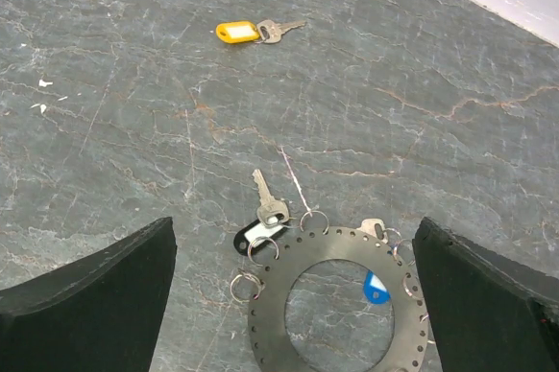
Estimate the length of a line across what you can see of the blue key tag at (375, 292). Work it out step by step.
True span ≈ 2.4 cm
Opposite edges: (365, 277), (383, 303)
Apparent span = √((383 - 365)² + (303 - 277)²) = 32 px
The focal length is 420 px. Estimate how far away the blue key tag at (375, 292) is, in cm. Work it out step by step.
Distance = focal length · true span / apparent span = 420 · 2.4 / 32 = 31.5 cm
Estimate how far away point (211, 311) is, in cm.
30.2
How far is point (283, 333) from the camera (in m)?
0.302
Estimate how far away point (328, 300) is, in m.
0.319
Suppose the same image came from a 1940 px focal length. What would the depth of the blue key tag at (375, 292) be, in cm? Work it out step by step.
Distance = focal length · true span / apparent span = 1940 · 2.4 / 32 = 145.5 cm
